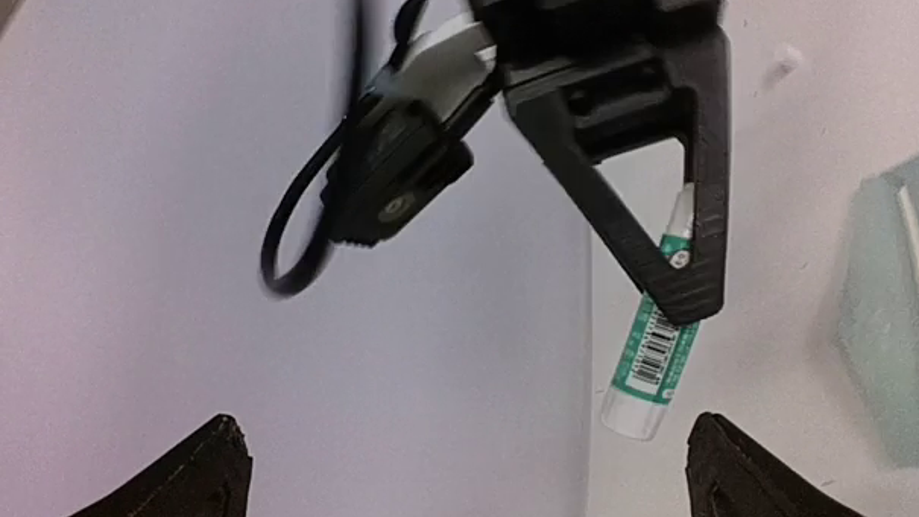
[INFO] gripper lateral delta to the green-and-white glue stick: Right: 2 inches
